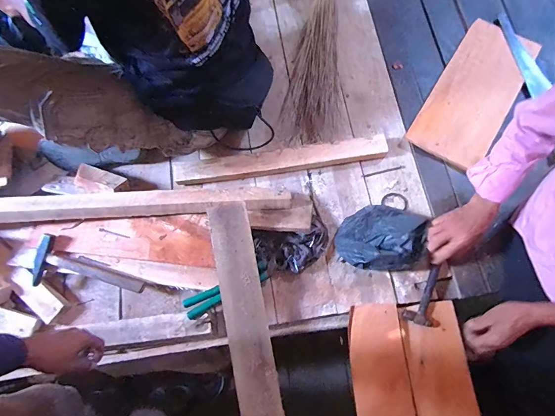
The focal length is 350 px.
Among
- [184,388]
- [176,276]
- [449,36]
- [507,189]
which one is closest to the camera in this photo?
[507,189]

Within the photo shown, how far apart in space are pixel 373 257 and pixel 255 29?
765mm

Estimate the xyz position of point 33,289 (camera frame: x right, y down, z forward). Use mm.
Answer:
(-599, 200, 859)

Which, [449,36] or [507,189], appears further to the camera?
[449,36]

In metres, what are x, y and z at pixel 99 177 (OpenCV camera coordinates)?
(-0.453, -0.077, 0.889)

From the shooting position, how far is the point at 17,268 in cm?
84.5

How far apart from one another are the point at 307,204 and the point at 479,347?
18.51 inches

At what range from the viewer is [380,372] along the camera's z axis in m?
0.76

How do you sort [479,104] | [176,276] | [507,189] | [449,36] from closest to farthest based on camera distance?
[507,189] → [176,276] → [479,104] → [449,36]

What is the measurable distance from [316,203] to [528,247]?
0.47 metres

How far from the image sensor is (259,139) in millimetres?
948

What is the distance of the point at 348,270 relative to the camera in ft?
2.76

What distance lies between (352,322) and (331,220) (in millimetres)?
248

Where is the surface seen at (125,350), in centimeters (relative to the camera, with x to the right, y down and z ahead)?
(-34.8, 32.7, 80.0)

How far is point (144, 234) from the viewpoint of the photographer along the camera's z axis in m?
0.83

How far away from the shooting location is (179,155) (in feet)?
2.97

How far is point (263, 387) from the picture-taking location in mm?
728

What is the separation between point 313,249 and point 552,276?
0.48 meters

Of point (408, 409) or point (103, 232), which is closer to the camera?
point (408, 409)

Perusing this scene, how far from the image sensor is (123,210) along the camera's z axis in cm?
80.8

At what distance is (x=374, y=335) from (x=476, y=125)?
593 mm

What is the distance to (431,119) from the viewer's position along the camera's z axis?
3.061ft

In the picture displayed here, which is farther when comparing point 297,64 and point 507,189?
point 297,64
